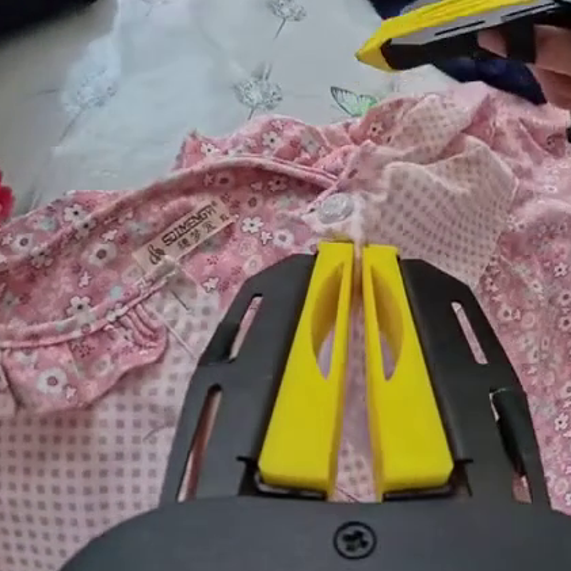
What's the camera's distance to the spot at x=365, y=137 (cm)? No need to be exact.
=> 26 cm
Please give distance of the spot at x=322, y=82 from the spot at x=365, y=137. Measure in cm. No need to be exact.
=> 9 cm
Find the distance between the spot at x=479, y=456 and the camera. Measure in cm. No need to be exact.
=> 6 cm
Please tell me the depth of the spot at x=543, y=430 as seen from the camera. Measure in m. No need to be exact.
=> 0.25 m
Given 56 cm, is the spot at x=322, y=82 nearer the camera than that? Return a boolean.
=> true
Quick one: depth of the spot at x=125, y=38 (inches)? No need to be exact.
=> 11 in
